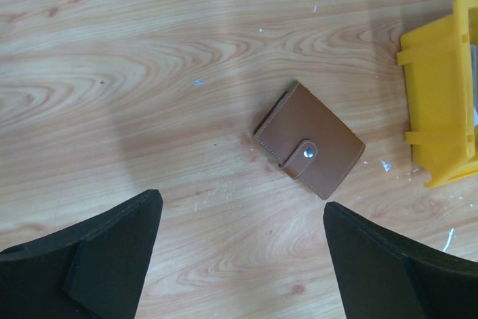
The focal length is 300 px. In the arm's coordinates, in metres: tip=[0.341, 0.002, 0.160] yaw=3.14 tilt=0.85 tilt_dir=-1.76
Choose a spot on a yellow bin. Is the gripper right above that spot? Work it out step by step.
Yellow bin: pixel (459, 150)
Spot straight below the gripper: (207, 178)
Offset right in the picture ≈ 0.229 m
Offset up in the picture ≈ 0.032 m
Picture right, in the arm's axes = (cos(yaw), sin(yaw)) = (cos(3.14), sin(3.14)) = (-1.000, 0.002)
Picture up, in the arm's axes = (-sin(yaw), cos(yaw)) = (-0.002, -1.000)
Move = offset right × picture right + offset up × picture up = 0.229 × (-1.000, 0.002) + 0.032 × (-0.002, -1.000) = (-0.229, -0.032) m
Goal = tip + move = (0.341, 0.002) + (-0.229, -0.032) = (0.112, -0.030) m
Distance to move = √((-0.229)² + (-0.032)²) = 0.231 m
Lined up (within 0.02 m)? 0.231 ≥ 0.02, so no
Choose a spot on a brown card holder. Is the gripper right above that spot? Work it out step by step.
Brown card holder: pixel (304, 135)
Spot straight below the gripper: (207, 178)
Offset right in the picture ≈ 0.093 m
Offset up in the picture ≈ 0.044 m
Picture right, in the arm's axes = (cos(yaw), sin(yaw)) = (cos(3.14), sin(3.14)) = (-1.000, 0.002)
Picture up, in the arm's axes = (-sin(yaw), cos(yaw)) = (-0.002, -1.000)
Move = offset right × picture right + offset up × picture up = 0.093 × (-1.000, 0.002) + 0.044 × (-0.002, -1.000) = (-0.093, -0.044) m
Goal = tip + move = (0.341, 0.002) + (-0.093, -0.044) = (0.248, -0.042) m
Distance to move = √((-0.093)² + (-0.044)²) = 0.103 m
Lined up (within 0.02 m)? 0.103 ≥ 0.02, so no
